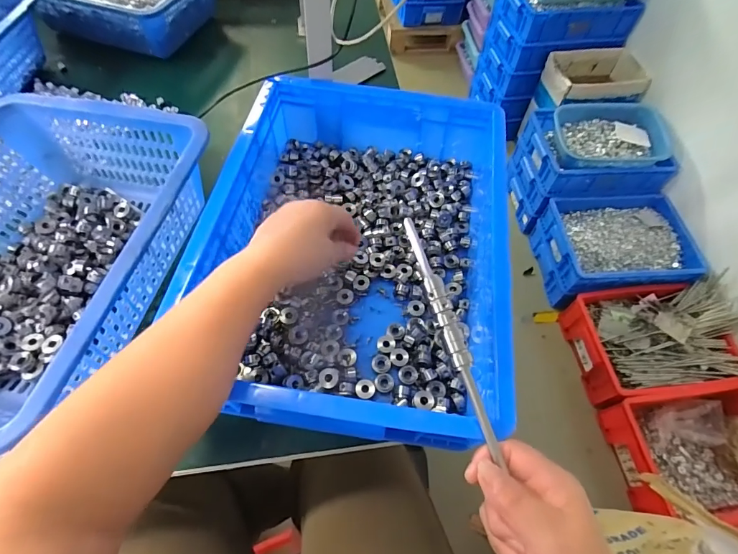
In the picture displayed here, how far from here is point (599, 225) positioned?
1.36m

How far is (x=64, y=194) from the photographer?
1.680ft

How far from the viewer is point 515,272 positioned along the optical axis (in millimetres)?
1454

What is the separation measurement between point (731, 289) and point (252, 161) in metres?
1.55

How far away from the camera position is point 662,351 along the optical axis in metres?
1.16

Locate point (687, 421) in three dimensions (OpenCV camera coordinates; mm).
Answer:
(933, 424, 1182)

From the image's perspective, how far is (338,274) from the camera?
473 millimetres

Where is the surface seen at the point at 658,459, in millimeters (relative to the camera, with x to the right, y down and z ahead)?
(819, 516, 1140)

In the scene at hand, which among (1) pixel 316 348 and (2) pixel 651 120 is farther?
(2) pixel 651 120

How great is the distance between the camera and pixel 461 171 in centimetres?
56.7

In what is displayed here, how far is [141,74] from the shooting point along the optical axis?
2.308 ft

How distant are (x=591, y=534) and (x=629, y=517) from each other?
2.409 ft

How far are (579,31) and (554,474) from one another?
1.63 meters

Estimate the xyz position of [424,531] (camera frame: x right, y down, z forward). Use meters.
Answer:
(0.068, 0.313, 0.496)

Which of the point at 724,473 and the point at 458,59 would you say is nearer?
the point at 724,473

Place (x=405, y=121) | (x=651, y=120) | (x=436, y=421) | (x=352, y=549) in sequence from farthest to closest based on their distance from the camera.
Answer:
(x=651, y=120)
(x=405, y=121)
(x=352, y=549)
(x=436, y=421)

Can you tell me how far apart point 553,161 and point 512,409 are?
124.4 centimetres

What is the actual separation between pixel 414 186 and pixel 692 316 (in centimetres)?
119.2

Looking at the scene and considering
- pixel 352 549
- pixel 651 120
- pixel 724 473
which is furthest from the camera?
pixel 651 120

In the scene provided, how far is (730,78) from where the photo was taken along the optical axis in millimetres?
1284

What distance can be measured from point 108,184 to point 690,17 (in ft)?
6.01

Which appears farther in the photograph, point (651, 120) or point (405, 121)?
point (651, 120)

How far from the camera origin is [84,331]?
32.5 cm
